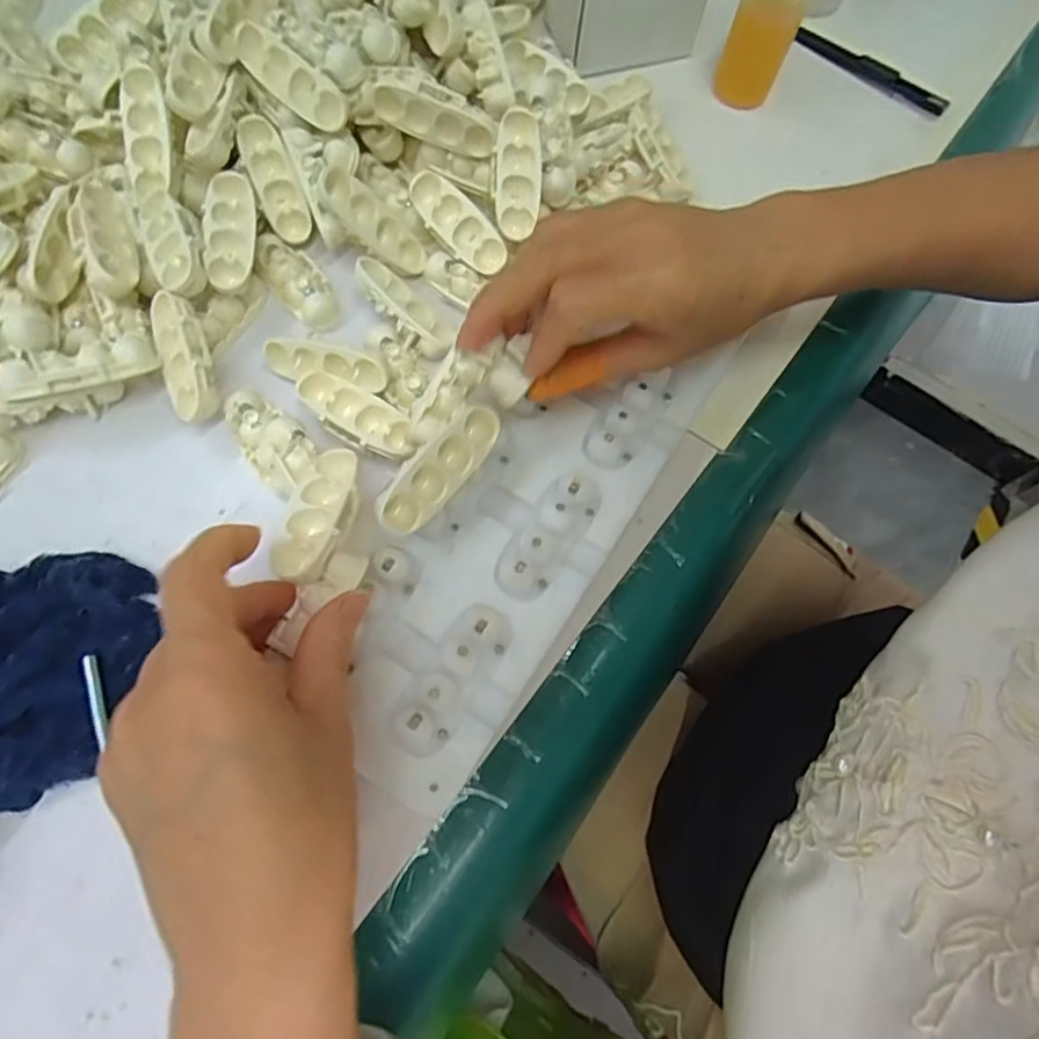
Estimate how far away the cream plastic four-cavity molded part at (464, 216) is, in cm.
34.6
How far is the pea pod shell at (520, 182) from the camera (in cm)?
34.1
